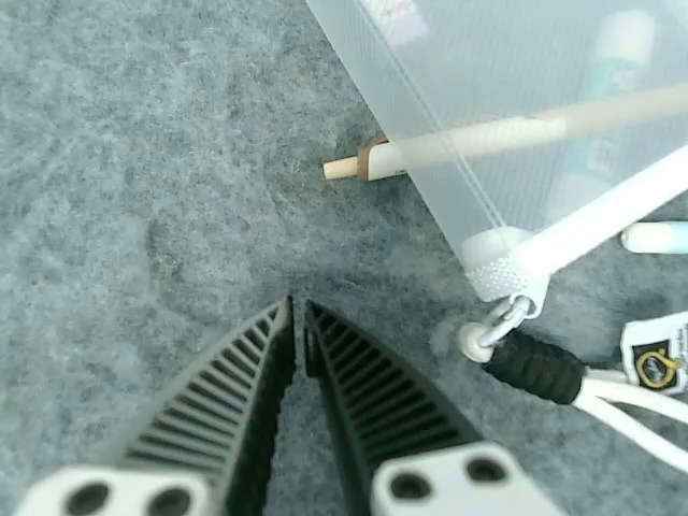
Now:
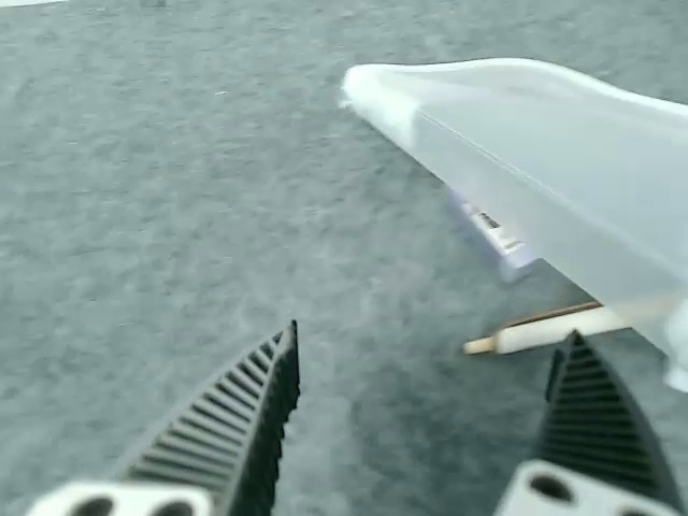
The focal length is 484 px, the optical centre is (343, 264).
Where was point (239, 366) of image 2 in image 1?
on the gripper
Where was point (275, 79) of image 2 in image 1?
out of view
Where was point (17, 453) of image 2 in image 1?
out of view
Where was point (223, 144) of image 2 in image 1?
out of view
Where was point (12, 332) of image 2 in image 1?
out of view
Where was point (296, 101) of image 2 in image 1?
out of view
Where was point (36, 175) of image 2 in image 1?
out of view
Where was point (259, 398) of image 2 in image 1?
on the gripper
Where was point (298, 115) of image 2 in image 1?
out of view
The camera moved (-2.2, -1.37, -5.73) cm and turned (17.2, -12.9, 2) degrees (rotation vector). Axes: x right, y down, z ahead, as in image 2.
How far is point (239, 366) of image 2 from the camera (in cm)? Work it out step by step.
In image 1: it moves with the camera, so can't triangulate
Depth by eye ≈ 10.9 cm
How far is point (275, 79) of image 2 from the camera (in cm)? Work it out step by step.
In image 1: out of view, so can't triangulate
Depth by eye ≈ 35.4 cm
